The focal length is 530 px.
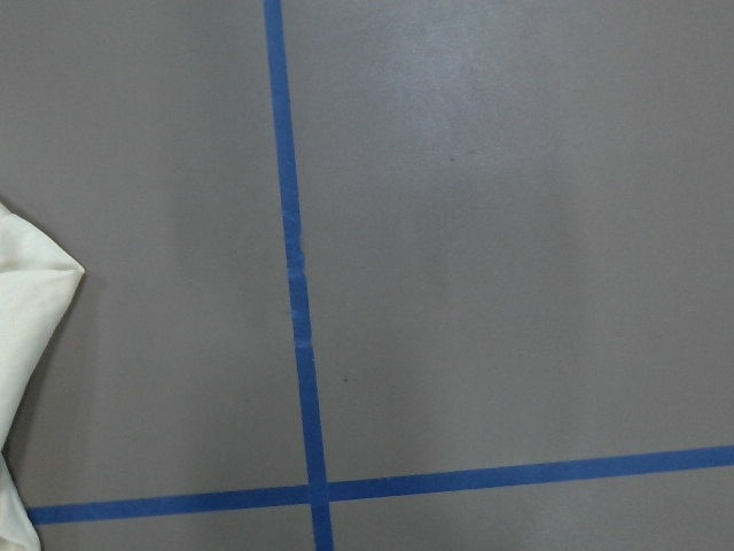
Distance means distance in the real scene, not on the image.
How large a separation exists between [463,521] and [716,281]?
17.8 centimetres

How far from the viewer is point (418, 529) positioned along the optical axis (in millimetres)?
274

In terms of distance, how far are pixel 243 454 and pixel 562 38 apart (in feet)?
0.918

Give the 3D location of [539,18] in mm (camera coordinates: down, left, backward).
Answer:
(-137, -92, -284)

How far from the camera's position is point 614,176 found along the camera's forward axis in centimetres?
27.7

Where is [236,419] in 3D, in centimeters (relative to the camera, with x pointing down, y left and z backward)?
(7.8, 7.1, -28.5)

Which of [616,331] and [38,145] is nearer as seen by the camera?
[616,331]

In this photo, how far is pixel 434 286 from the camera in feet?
0.922

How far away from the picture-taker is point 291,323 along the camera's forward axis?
286 millimetres

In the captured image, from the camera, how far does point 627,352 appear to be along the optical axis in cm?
27.1

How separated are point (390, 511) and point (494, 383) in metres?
0.086

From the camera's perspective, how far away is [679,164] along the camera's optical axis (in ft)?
0.900

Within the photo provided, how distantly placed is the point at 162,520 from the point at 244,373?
0.298ft

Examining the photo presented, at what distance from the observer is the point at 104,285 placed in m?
0.296

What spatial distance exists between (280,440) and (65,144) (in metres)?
0.207

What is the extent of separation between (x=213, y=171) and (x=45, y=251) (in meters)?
0.104

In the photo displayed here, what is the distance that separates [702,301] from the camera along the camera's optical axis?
0.270 m

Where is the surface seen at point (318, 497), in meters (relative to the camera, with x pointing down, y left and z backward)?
(0.118, 0.026, -0.280)

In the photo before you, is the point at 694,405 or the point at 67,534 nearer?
the point at 694,405

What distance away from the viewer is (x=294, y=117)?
29.2 cm

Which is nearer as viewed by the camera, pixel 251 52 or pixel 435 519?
pixel 435 519
